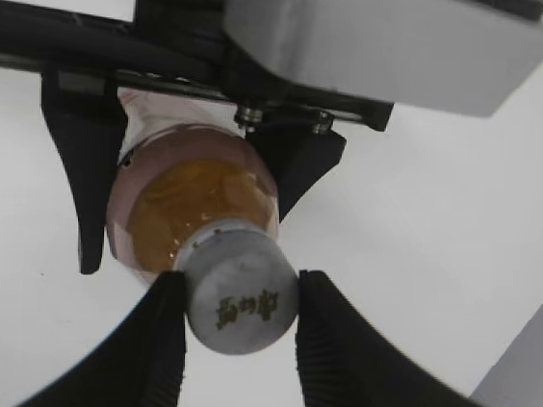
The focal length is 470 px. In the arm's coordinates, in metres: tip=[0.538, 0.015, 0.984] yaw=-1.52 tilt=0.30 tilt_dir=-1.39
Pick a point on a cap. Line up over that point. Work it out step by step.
Cap: at (240, 275)
Spot straight below the gripper: (243, 308)
Offset right in the image ≈ -0.002 m
Offset up in the image ≈ 0.013 m
Image right, in the arm's axes = (cos(yaw), sin(yaw)) = (cos(-1.52), sin(-1.52)) = (0.051, -0.999)
Image up, in the arm's axes = (-sin(yaw), cos(yaw)) = (0.999, 0.051)
Move = offset right × image right + offset up × image up = -0.002 × (0.051, -0.999) + 0.013 × (0.999, 0.051) = (0.013, 0.003) m
Target = tip + move = (0.538, 0.015) + (0.013, 0.003) = (0.551, 0.018) m
Length of the move = √(0.013² + 0.003²) = 0.013 m
Lined up to begin with (within 0.02 m)? 0.013 < 0.02, so yes
